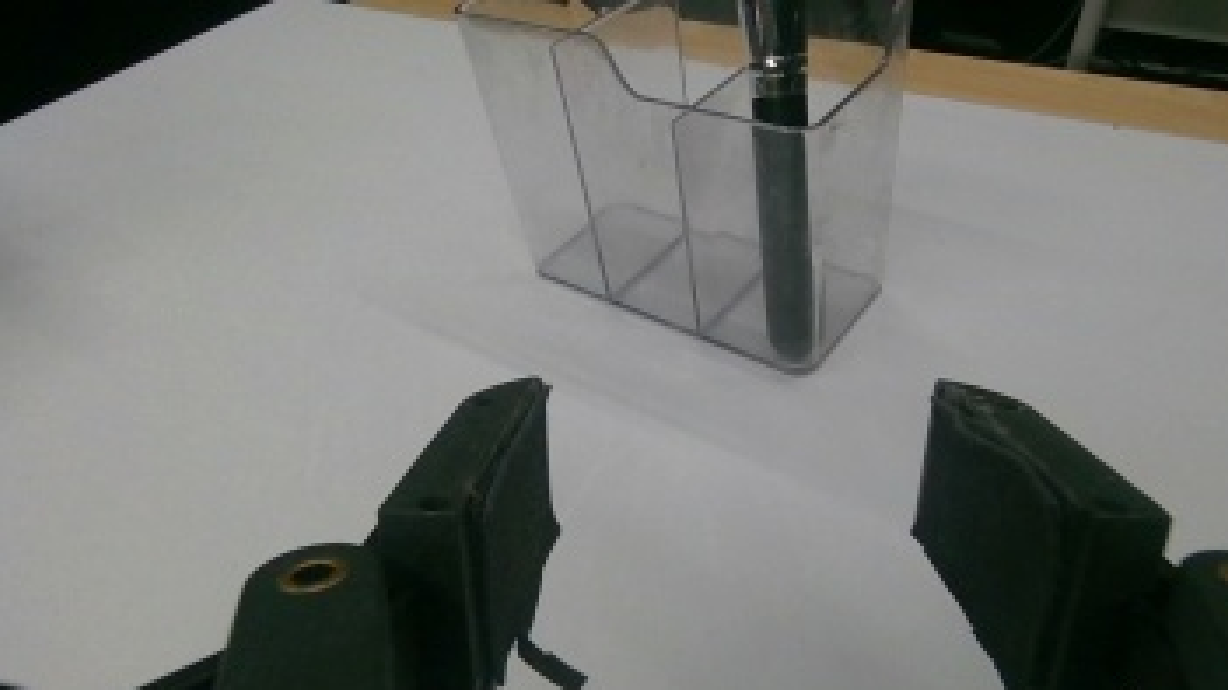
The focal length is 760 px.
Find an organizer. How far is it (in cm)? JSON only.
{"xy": [614, 82], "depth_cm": 20.9}
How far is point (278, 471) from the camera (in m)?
0.251
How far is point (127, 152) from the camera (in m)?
0.429
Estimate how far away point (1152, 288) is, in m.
0.267
